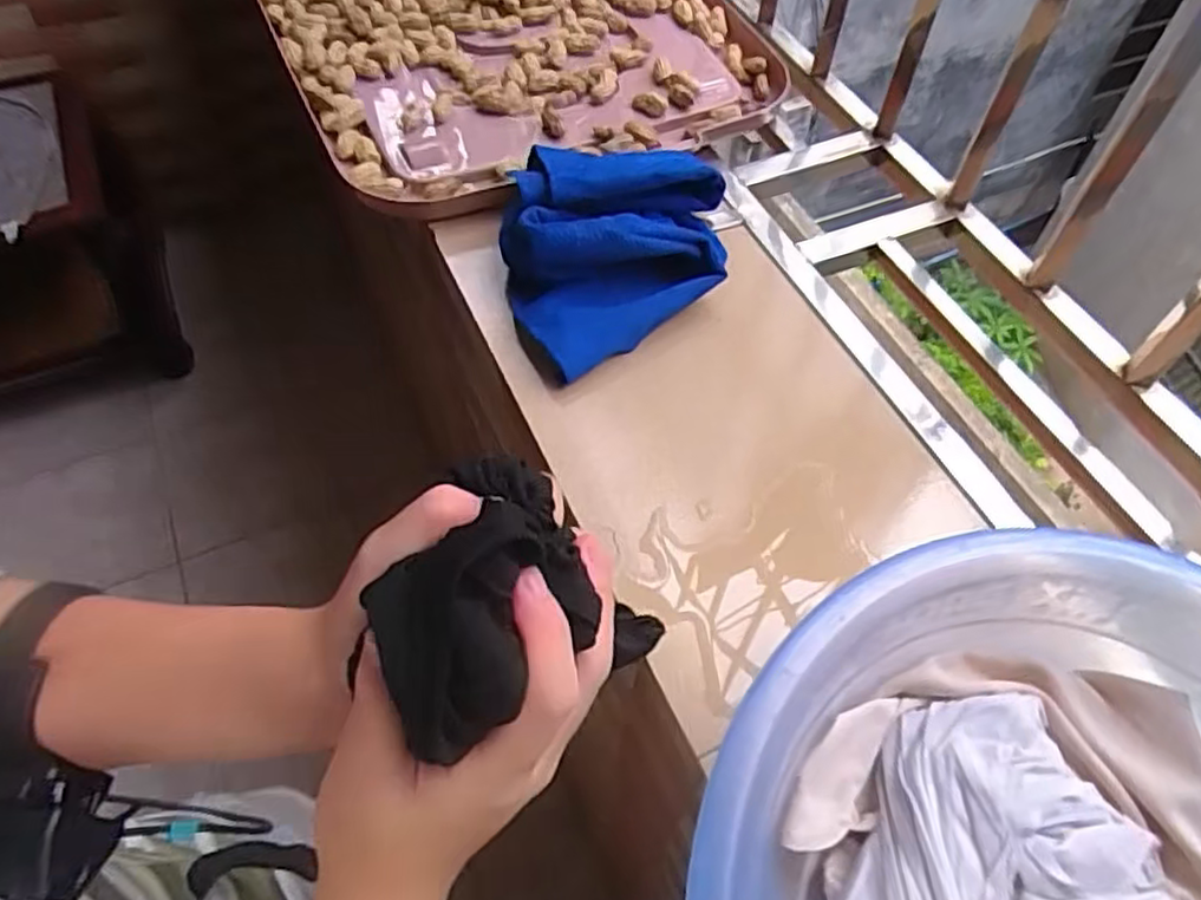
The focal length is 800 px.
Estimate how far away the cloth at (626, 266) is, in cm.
57.7
